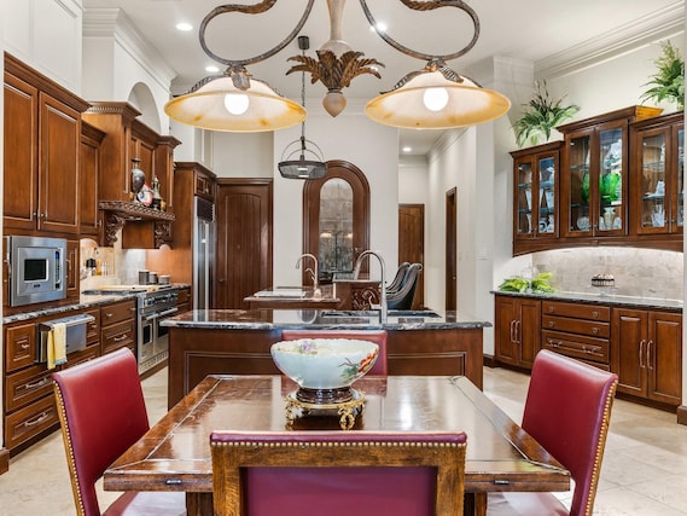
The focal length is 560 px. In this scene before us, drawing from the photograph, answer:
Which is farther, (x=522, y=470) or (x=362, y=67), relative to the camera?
(x=362, y=67)

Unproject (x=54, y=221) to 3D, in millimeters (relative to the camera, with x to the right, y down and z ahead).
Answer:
(-1889, -237, 3648)

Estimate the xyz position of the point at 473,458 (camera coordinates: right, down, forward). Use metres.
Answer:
(0.29, 0.44, 1.25)

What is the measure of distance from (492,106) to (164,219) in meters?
4.51

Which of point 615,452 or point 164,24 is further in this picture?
point 164,24

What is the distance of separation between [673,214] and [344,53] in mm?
3490

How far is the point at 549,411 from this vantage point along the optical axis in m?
1.72

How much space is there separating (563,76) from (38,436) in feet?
19.1

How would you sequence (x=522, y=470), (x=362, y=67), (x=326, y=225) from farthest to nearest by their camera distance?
(x=326, y=225)
(x=362, y=67)
(x=522, y=470)

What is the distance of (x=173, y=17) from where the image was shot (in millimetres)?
5153

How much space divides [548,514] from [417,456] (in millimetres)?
855

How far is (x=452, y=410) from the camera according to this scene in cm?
169

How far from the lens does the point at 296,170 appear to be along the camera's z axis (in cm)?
557

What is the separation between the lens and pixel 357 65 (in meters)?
2.18

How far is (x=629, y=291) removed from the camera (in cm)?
521

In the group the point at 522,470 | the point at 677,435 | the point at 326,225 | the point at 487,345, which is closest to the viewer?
the point at 522,470

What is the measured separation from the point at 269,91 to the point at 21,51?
2.55 metres

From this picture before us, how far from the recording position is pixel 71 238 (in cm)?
389

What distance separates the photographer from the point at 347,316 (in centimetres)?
330

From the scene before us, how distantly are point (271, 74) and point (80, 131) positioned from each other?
3339mm

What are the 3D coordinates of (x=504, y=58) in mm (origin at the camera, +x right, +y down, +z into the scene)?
(1744, -2164, 6103)

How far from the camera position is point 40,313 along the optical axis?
11.0 feet

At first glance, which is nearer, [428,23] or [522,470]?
[522,470]
